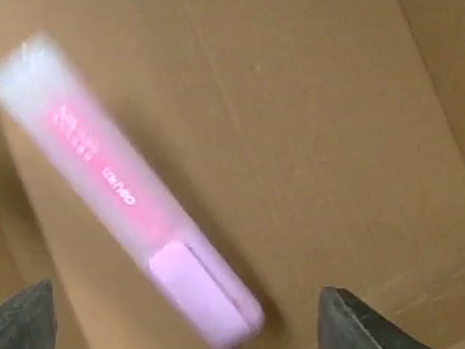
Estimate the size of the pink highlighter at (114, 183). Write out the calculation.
Physical size ≈ 13.6 cm
Endpoints: (11, 52), (239, 342)
Size in the image = √((239 - 11)² + (342 - 52)²) = 369 px
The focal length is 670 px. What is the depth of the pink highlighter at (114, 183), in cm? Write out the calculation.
Distance from the camera = focal length · physical size / size in the image = 670 · 13.6 / 369 = 24.7 cm
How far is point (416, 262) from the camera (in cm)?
26.3
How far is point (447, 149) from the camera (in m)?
0.27
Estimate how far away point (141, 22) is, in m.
0.26
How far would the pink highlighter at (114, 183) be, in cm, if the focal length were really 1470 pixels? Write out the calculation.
Distance from the camera = focal length · physical size / size in the image = 1470 · 13.6 / 369 = 54.2 cm
